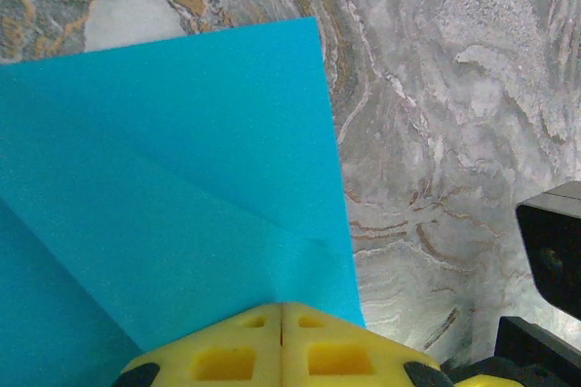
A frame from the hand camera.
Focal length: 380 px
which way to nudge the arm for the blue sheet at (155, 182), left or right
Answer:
left
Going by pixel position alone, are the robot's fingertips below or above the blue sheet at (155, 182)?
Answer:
below
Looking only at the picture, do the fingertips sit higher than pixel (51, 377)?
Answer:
yes
